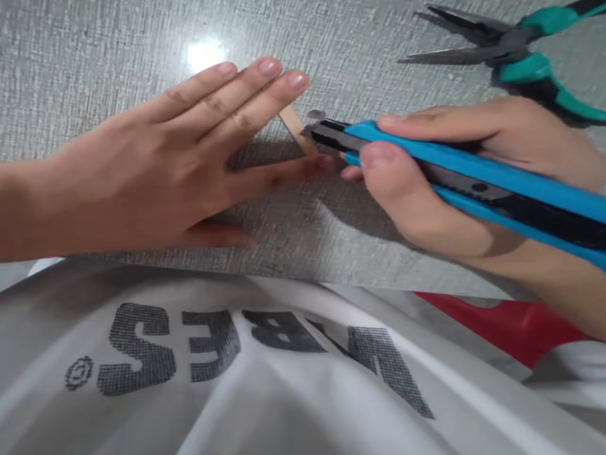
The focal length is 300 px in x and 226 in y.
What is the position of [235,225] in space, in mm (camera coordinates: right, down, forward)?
(-45, -1, 211)

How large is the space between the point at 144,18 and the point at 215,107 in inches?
2.91

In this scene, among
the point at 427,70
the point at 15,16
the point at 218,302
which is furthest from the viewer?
the point at 218,302

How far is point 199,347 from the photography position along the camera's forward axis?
0.194m

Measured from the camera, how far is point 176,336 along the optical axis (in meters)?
0.194

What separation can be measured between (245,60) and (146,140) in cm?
8.8

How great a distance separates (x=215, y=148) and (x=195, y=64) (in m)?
0.069

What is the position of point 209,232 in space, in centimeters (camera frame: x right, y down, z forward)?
(-5.7, 0.6, 18.6)

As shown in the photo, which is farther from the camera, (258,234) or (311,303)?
(311,303)

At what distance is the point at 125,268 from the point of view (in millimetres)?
212

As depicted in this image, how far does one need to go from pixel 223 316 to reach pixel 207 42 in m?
0.232

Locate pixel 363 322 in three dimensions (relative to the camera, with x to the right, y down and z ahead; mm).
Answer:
(37, 85, 256)

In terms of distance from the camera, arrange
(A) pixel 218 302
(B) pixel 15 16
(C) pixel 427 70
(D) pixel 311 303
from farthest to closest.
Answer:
(D) pixel 311 303
(A) pixel 218 302
(C) pixel 427 70
(B) pixel 15 16

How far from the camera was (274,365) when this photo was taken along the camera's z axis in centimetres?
17.8

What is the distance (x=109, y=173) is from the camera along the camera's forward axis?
11.8 cm

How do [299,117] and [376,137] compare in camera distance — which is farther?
[299,117]

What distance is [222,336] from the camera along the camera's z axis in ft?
0.677

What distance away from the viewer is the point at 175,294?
21.3 cm

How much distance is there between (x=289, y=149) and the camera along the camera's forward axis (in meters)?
0.194

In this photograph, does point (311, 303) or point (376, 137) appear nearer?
point (376, 137)

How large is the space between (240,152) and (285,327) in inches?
6.03

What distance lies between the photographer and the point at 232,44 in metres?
0.146

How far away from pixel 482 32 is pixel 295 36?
108mm
